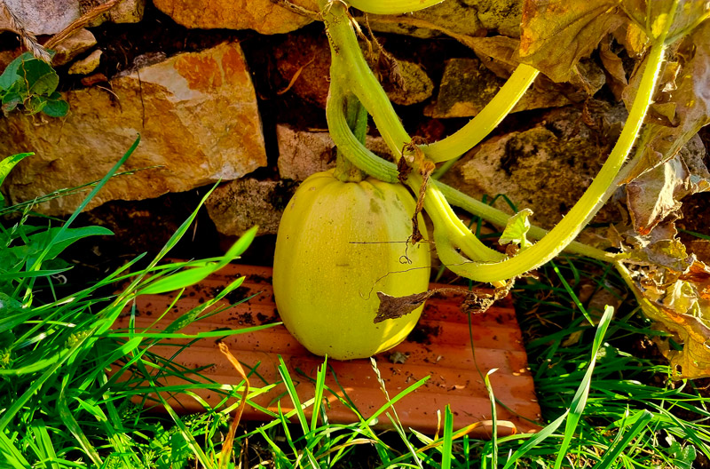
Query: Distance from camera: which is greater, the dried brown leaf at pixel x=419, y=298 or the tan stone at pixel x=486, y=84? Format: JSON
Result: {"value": "tan stone"}
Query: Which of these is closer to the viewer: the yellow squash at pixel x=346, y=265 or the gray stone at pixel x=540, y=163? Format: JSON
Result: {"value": "yellow squash"}
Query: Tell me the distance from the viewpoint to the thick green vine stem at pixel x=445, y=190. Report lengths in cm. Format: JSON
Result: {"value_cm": 94.2}
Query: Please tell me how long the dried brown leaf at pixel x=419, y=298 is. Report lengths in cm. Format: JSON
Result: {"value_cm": 12.2}
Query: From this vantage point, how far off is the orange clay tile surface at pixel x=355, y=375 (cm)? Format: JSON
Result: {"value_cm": 93.9}
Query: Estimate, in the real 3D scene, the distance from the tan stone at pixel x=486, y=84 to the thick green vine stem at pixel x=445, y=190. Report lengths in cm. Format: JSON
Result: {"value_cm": 15.4}
